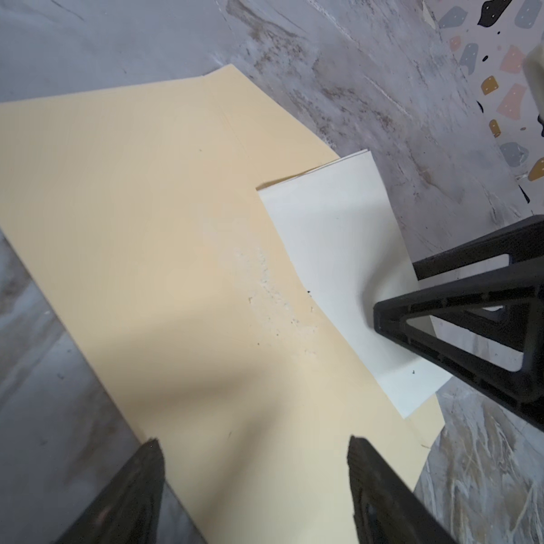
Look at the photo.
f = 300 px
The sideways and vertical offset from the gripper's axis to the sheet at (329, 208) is 4 cm to the right and 5 cm up.
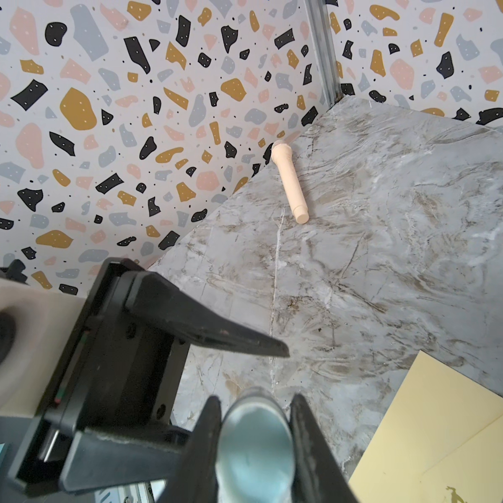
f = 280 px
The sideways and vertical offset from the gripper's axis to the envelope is 20 cm to the right and 21 cm down.
